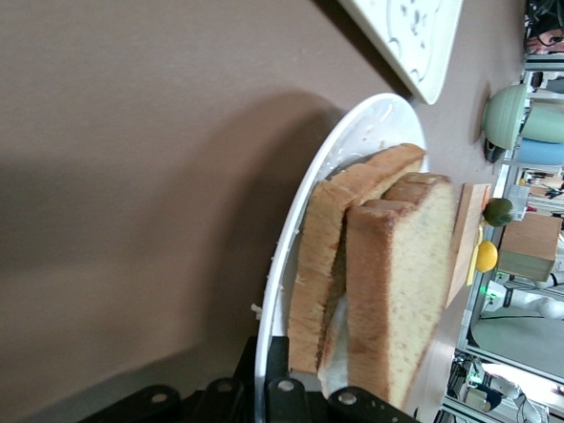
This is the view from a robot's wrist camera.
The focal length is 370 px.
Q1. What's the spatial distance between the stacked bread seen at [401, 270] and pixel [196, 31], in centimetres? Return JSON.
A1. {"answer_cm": 12}

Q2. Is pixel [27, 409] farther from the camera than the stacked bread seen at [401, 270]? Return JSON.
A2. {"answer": false}

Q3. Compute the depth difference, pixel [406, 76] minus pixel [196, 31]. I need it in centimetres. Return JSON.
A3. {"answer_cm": 14}

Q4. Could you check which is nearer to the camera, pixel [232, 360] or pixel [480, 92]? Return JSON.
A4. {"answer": "pixel [232, 360]"}

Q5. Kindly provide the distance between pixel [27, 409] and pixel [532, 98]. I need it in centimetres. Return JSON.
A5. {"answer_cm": 113}

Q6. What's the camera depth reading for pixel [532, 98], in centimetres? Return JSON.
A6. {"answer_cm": 92}

